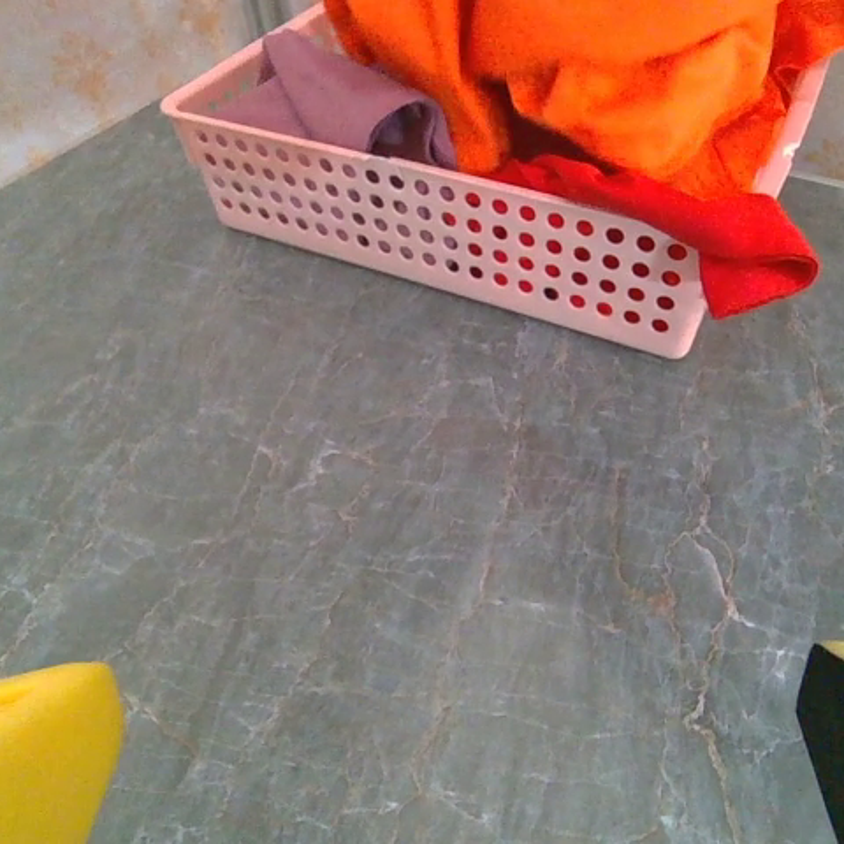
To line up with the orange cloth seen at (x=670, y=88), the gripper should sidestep right.
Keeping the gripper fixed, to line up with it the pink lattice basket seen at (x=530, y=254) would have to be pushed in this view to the left.
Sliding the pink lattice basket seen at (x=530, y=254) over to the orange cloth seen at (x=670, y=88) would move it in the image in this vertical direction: up.
